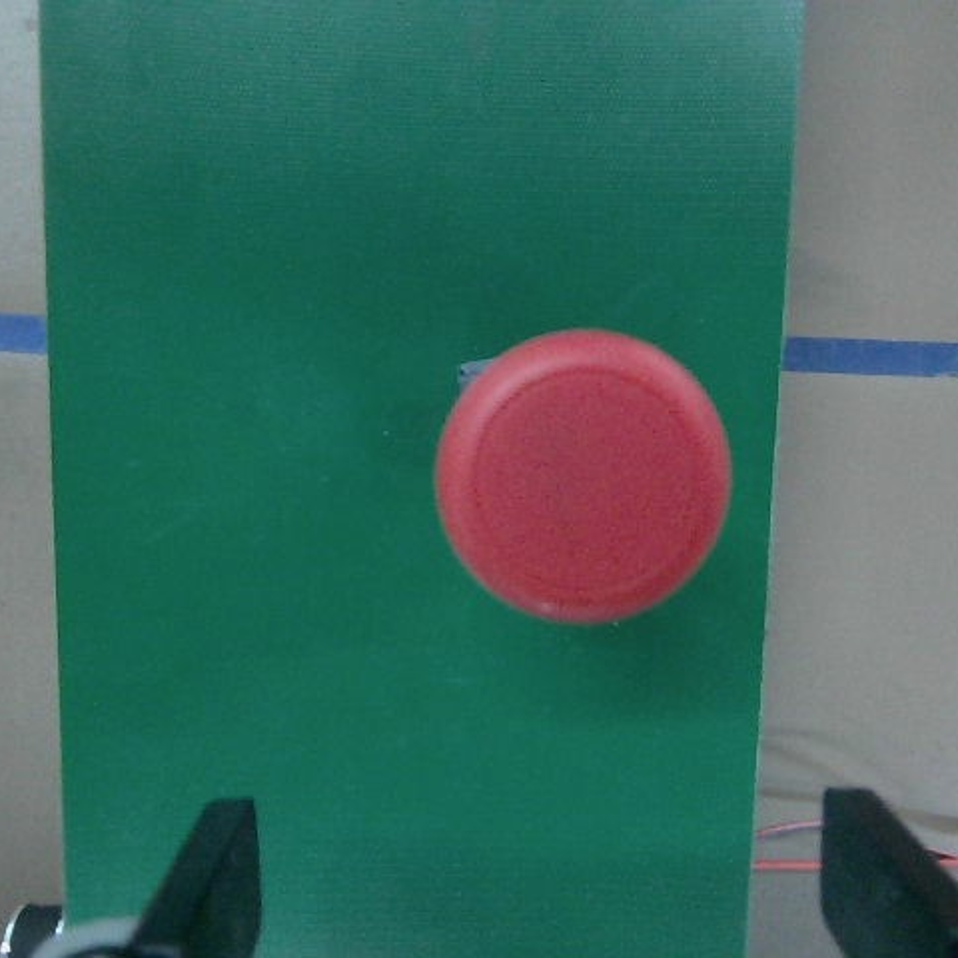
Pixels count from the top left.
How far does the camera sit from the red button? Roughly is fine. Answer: approximately 6 inches
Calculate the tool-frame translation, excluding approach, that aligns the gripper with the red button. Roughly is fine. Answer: 0 inches right, 2 inches up
